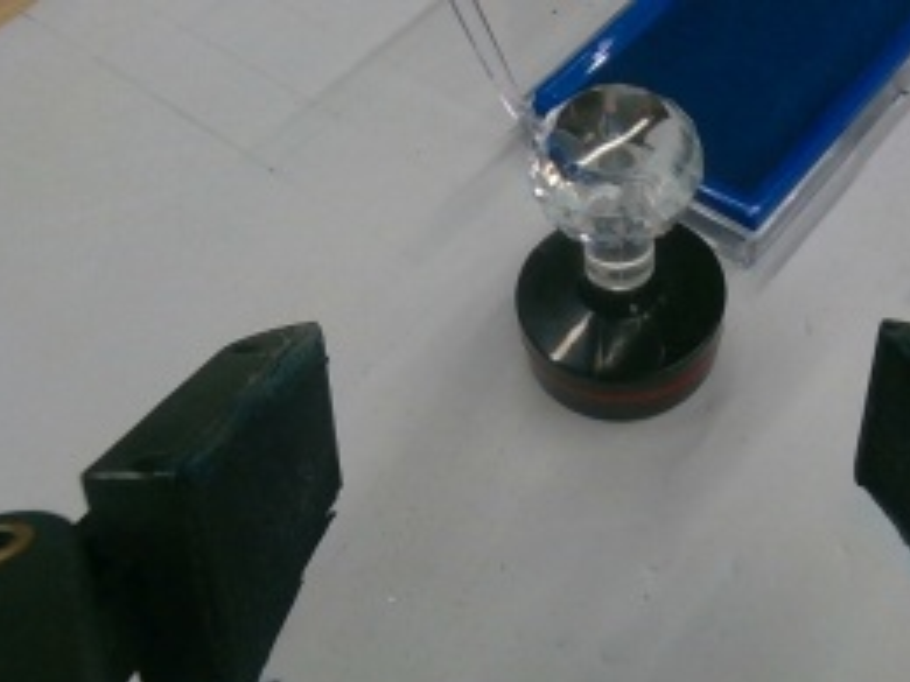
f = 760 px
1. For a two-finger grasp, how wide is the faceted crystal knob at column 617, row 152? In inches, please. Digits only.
1.2
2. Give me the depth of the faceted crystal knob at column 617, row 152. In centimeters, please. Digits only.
14.4
